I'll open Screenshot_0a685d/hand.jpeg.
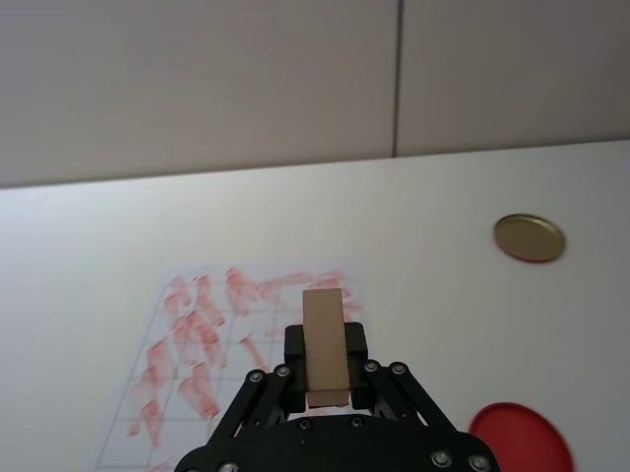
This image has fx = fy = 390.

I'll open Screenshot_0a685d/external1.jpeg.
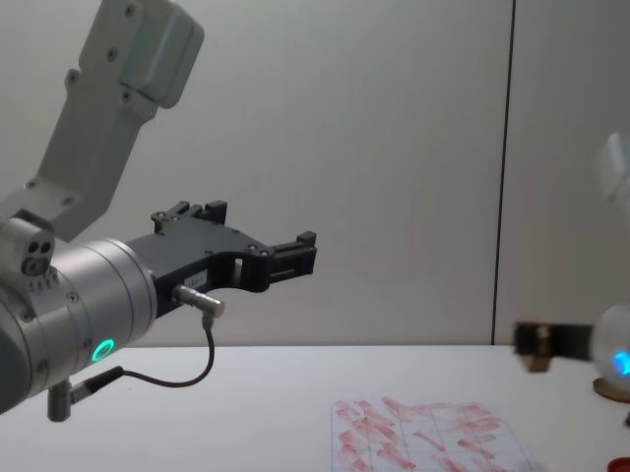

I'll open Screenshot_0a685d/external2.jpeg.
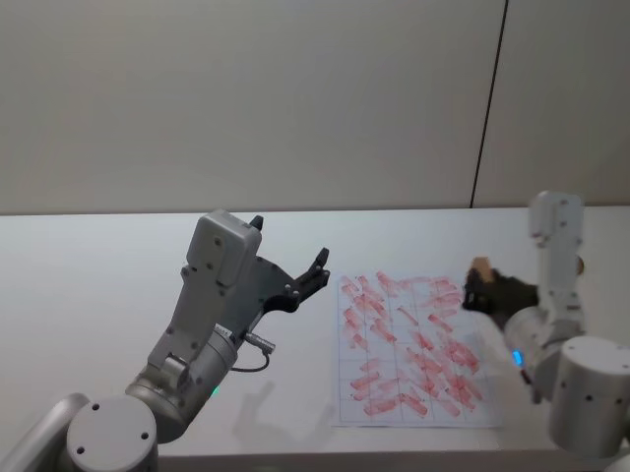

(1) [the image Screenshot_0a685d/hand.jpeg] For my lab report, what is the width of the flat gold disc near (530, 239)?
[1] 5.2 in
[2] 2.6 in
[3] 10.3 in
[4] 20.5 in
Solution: [2]
